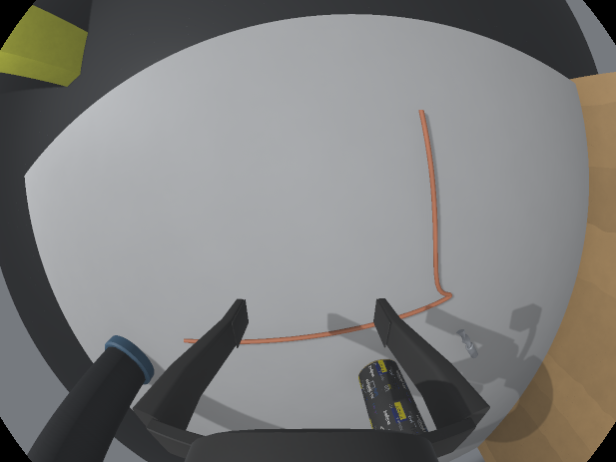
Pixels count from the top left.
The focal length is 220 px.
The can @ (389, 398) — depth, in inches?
It's roughly 6.8 inches from the lens.
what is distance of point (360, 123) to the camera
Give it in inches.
Roughly 6.8 inches.
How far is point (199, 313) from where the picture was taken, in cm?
Around 21.1 centimetres.
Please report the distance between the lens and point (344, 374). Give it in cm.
I'd say 23.9 centimetres.
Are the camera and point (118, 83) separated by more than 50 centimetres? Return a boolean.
true
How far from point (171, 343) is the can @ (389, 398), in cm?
I'd say 26.4 centimetres.
